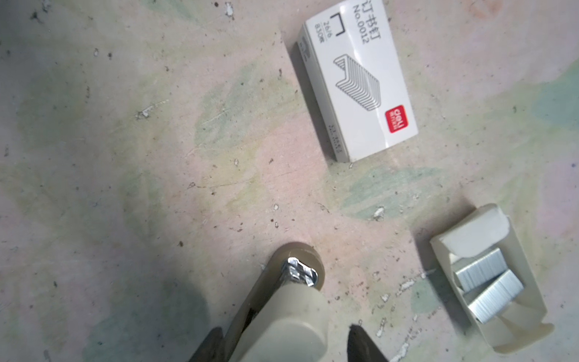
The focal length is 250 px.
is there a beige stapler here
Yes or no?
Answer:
yes
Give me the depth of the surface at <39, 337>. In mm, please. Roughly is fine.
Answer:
129
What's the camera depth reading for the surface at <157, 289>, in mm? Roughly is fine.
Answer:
127
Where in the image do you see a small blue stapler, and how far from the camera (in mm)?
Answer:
not in view
